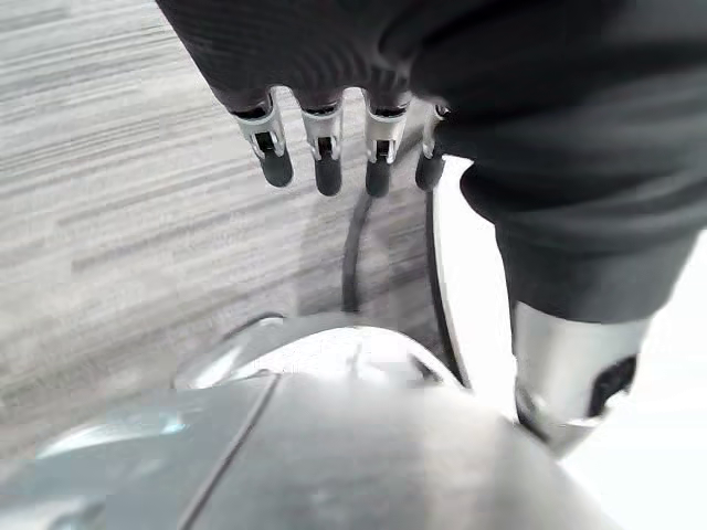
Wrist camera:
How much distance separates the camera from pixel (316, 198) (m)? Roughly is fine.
Its depth is about 0.57m.

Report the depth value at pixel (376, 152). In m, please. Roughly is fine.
Somewhere near 0.17m.

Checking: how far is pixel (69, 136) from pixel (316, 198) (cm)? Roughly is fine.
Around 37cm, point to point.

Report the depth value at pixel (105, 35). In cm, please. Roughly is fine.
The depth is 51cm.

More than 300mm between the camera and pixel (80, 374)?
Yes.

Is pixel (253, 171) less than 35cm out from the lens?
No.

